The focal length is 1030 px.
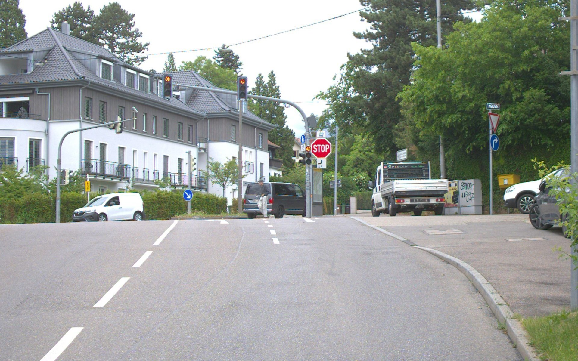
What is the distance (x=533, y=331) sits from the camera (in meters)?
9.18

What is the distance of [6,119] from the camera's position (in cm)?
6965

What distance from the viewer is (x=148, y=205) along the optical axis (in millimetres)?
59238

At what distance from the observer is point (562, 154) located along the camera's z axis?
37920 millimetres

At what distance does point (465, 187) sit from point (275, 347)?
34540 mm

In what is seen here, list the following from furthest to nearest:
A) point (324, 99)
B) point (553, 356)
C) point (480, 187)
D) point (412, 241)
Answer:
point (324, 99) → point (480, 187) → point (412, 241) → point (553, 356)

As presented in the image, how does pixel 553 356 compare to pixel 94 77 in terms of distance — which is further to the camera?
pixel 94 77

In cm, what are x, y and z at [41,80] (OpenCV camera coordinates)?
(-1717, -670, 7201)

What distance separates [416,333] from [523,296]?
2.54m

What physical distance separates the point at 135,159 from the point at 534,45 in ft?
146

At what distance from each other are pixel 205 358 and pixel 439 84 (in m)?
31.7

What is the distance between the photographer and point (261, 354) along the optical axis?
28.6ft

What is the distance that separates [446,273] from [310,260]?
113 inches

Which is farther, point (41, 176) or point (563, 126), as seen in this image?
point (41, 176)

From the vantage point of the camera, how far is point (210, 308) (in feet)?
37.5

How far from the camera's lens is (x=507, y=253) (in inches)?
708

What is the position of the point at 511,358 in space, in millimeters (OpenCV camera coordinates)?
(1871, 1500, 8581)

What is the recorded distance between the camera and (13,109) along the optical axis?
2870 inches

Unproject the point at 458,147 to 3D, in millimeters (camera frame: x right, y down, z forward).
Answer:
(7211, -1210, 43462)

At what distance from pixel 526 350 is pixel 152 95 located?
7238 cm

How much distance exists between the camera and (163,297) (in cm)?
1237

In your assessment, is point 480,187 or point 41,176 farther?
point 41,176

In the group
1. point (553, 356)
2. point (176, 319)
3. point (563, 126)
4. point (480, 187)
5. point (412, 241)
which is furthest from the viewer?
point (480, 187)
